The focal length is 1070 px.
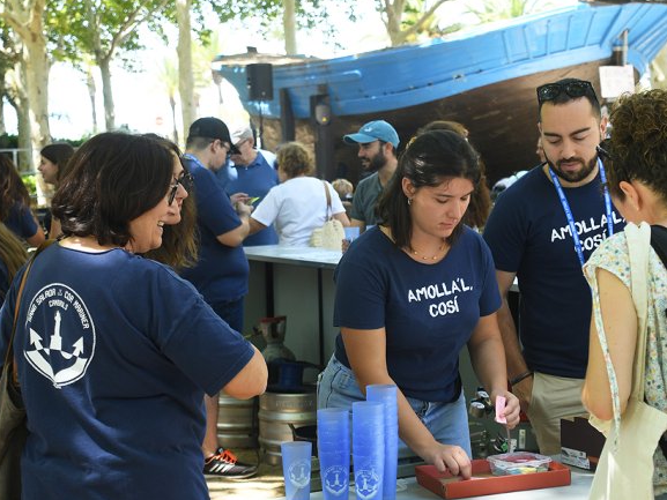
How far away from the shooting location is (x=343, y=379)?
3.35 meters

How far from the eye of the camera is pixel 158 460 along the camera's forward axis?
93.3 inches

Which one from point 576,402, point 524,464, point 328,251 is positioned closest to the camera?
point 524,464

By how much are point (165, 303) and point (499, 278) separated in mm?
1704

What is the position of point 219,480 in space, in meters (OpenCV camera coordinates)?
(-0.68, 1.38, 6.37)

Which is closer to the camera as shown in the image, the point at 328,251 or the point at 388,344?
the point at 388,344

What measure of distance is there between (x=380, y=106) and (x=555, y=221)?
62.7ft

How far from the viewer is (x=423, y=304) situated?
126 inches

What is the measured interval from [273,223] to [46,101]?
16.7 m

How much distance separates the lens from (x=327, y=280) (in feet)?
25.0

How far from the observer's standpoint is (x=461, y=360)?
637 cm

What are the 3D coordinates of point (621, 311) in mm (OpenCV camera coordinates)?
(579, 123, 2128)

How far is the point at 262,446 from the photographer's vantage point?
6854mm

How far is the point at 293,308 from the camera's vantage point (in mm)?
8084

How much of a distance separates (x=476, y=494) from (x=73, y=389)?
1140 millimetres

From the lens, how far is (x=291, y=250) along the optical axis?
7560 mm

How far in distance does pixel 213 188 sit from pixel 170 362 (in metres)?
3.61

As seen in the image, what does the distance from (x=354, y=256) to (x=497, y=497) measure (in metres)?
0.82

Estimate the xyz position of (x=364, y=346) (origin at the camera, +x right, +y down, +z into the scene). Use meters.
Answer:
(0.09, 0.28, 3.13)

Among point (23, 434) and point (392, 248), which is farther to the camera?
point (392, 248)

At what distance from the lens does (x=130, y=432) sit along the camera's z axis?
7.69 feet

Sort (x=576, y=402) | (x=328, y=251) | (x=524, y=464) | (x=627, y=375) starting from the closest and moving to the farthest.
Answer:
1. (x=627, y=375)
2. (x=524, y=464)
3. (x=576, y=402)
4. (x=328, y=251)

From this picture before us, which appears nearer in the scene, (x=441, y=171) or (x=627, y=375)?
(x=627, y=375)
